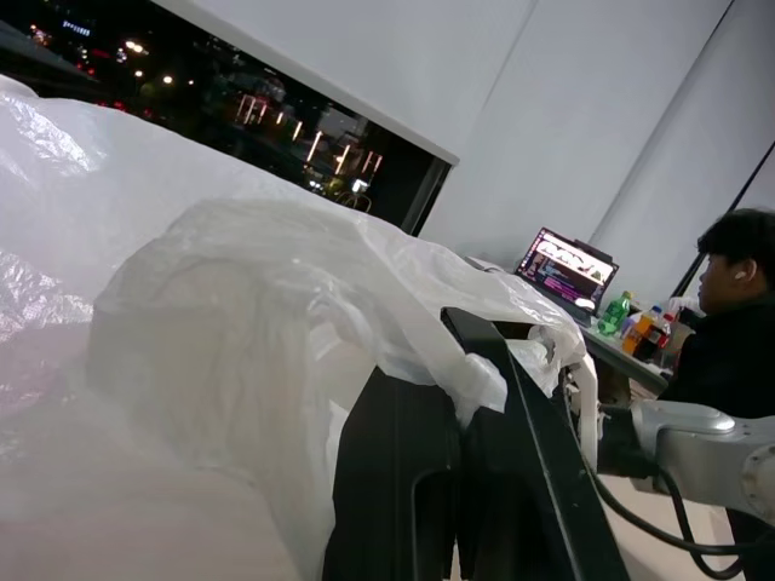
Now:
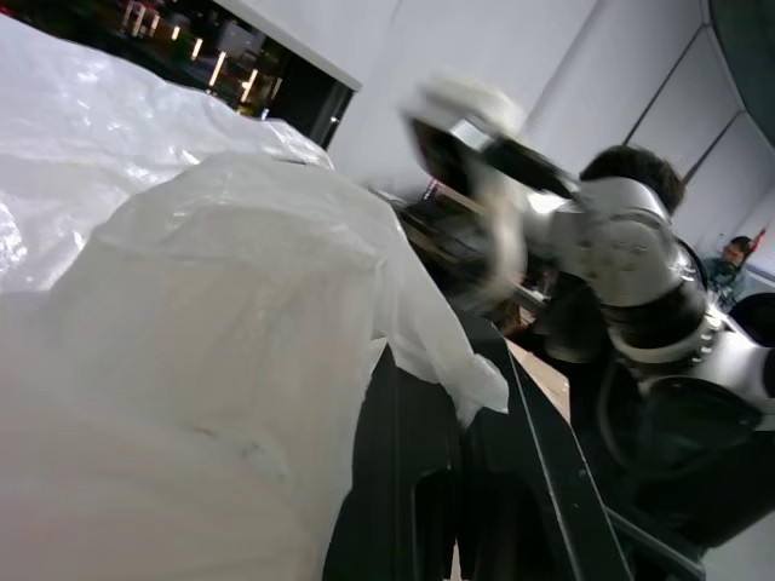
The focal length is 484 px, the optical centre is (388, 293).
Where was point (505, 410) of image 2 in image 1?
on the gripper
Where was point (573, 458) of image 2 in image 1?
on the gripper
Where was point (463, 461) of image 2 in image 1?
on the gripper
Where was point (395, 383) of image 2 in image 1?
on the gripper
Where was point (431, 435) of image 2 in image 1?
on the gripper
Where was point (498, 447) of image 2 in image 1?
on the gripper
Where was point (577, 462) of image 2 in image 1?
on the gripper
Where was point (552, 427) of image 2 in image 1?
on the gripper
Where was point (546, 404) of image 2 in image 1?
on the gripper
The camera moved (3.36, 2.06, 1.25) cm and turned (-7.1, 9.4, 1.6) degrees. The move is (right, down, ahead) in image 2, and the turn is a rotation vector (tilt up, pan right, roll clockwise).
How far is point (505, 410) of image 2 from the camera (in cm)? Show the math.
In image 1: it moves with the camera, so can't triangulate
Depth ≈ 6.3 cm
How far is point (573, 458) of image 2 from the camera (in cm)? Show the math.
In image 1: it moves with the camera, so can't triangulate
Depth ≈ 6.0 cm
